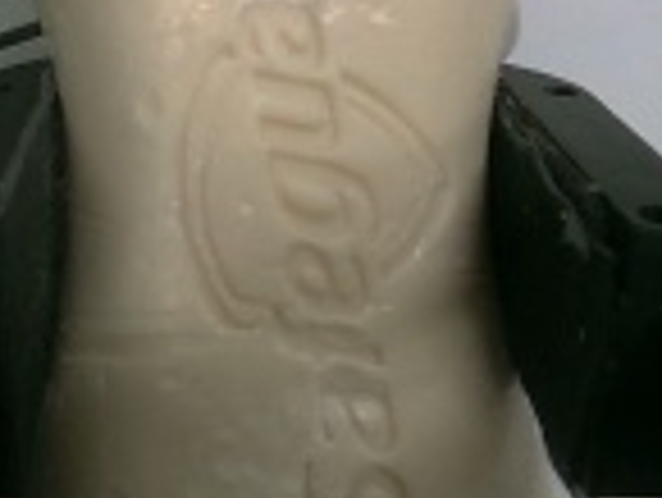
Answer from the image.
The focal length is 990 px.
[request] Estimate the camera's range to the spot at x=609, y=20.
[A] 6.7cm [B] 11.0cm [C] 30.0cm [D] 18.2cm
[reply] D
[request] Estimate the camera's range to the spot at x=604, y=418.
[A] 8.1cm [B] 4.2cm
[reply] A
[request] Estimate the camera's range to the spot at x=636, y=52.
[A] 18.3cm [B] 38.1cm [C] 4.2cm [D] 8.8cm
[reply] A
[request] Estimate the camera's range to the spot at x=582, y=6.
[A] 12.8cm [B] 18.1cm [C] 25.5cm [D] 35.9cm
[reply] B
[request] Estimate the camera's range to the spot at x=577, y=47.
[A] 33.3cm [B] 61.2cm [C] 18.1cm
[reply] C
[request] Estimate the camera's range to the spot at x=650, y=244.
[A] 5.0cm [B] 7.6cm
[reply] B
